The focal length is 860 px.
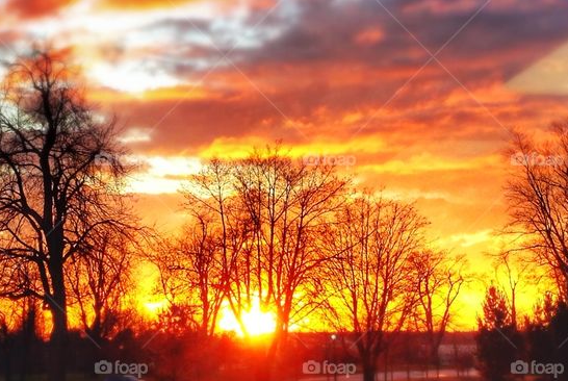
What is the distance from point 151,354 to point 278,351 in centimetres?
999

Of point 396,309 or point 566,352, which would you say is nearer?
point 566,352

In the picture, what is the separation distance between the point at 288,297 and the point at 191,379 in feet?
20.4

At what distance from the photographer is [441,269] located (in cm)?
4176

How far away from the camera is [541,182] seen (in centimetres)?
4233

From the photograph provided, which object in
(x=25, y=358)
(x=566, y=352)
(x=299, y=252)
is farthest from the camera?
(x=25, y=358)

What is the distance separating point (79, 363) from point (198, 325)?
15316 mm

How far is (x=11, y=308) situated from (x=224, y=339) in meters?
14.4

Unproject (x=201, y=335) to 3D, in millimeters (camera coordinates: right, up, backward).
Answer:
(-3478, -6113, -36443)

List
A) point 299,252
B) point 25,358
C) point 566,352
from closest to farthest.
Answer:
point 566,352 → point 299,252 → point 25,358

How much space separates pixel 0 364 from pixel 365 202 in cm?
3310

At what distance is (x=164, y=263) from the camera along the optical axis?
127ft

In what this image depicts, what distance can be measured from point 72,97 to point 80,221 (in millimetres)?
4220

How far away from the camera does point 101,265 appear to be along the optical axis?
29.3m

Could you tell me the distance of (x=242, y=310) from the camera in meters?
40.2

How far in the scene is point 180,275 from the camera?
40.2 metres

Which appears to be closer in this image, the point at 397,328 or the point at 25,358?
the point at 397,328

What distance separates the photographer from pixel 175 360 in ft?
97.4

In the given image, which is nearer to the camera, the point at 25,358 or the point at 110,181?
the point at 110,181

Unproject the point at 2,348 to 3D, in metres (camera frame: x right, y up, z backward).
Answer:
(-16.43, -9.21, -50.91)

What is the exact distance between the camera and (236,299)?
39930 millimetres

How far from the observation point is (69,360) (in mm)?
40900

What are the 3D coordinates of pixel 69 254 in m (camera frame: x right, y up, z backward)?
(-7.28, -2.17, -29.46)
